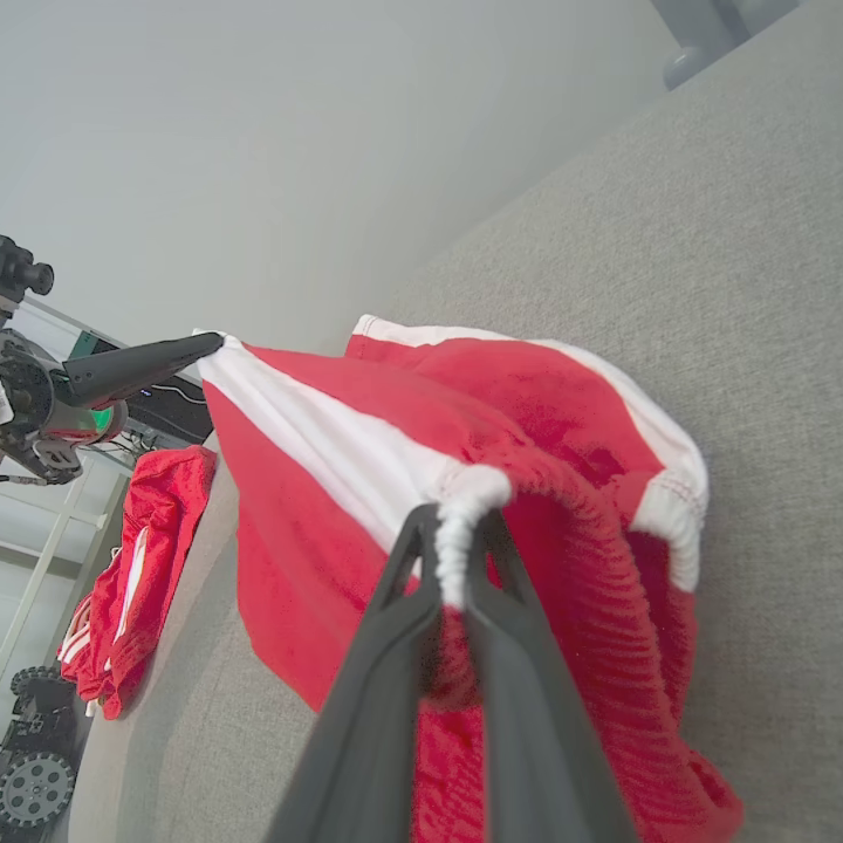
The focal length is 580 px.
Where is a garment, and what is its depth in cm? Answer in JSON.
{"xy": [115, 628], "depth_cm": 48.0}
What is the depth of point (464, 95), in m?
0.56
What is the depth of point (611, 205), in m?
0.28
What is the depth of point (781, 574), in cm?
14.0
